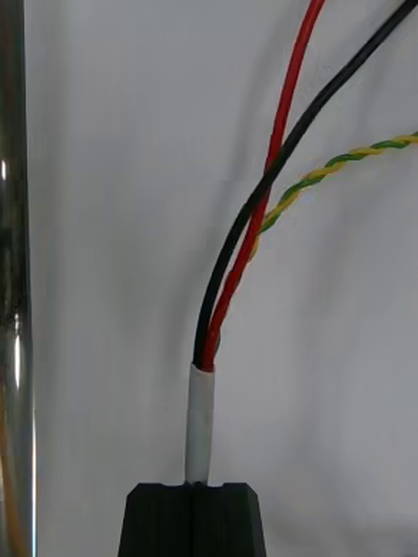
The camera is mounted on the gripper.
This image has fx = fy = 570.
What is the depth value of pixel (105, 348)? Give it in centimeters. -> approximately 13.1 cm
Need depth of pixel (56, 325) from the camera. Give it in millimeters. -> approximately 129 mm
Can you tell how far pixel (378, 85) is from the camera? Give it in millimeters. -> approximately 106 mm
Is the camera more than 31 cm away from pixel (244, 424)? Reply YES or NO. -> NO
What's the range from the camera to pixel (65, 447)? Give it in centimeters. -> approximately 14.2 cm
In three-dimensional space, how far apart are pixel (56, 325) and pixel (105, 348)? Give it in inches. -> approximately 0.5 in
